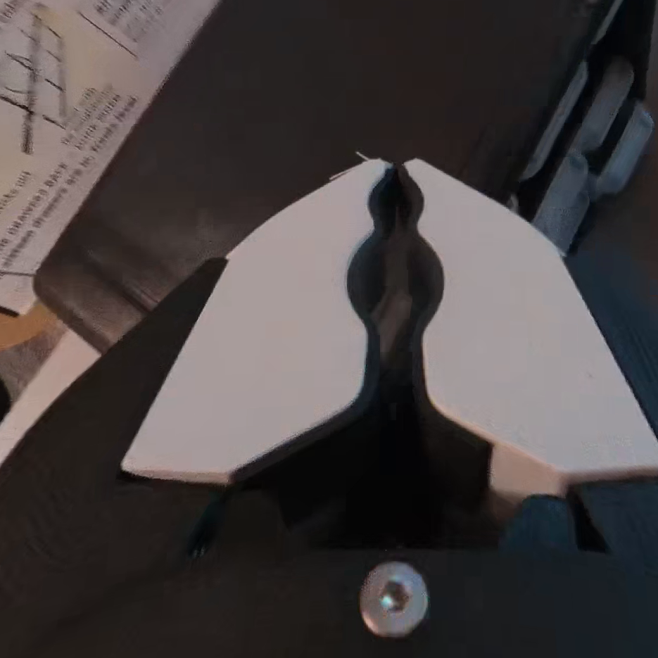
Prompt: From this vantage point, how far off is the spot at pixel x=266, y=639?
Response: 5.5cm

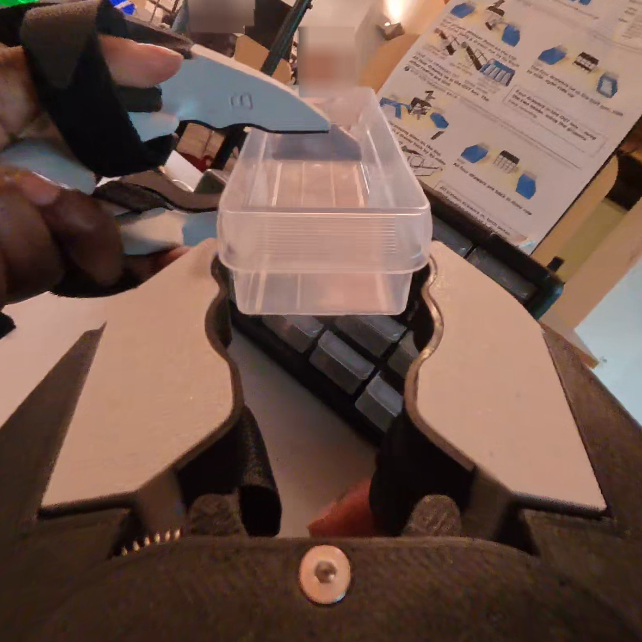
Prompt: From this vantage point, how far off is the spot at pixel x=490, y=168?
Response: 52.1cm

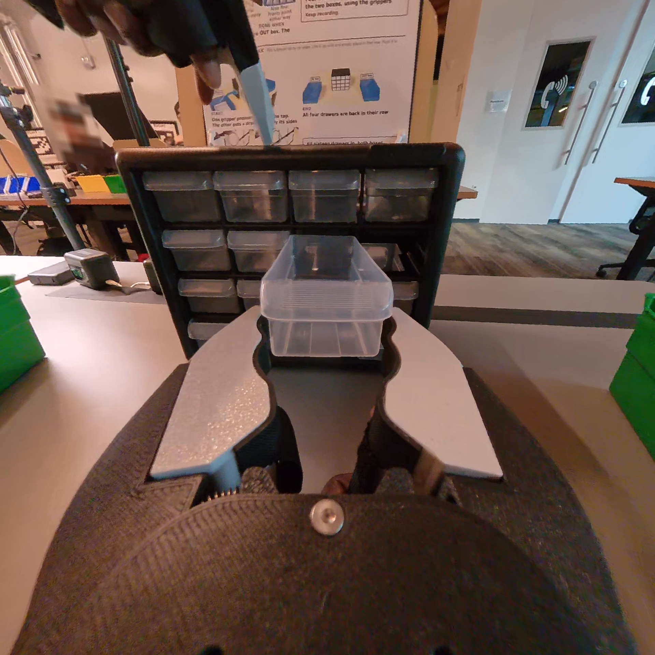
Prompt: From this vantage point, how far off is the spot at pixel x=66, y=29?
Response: 356.7cm

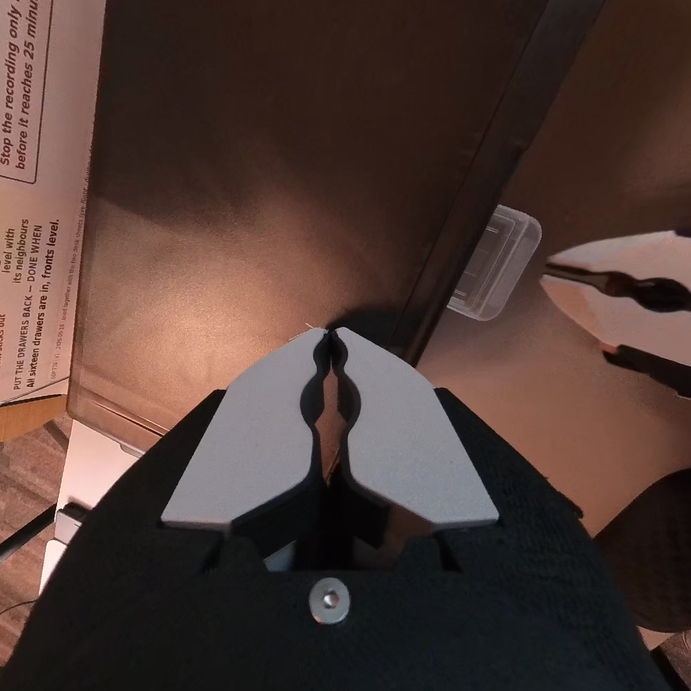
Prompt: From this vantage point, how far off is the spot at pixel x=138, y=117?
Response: 14.0cm

